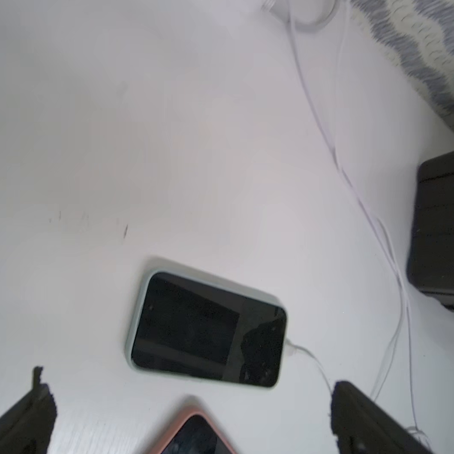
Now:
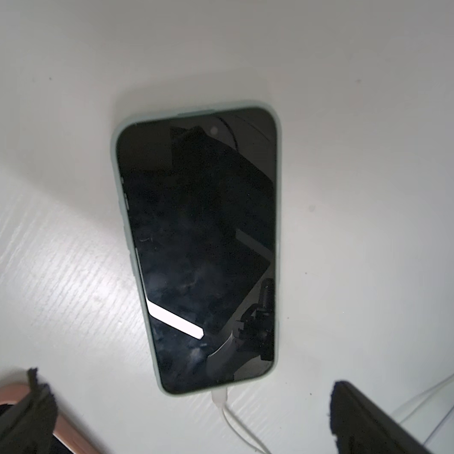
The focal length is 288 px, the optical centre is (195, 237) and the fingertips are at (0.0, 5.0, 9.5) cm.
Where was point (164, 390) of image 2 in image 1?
[265, 387]
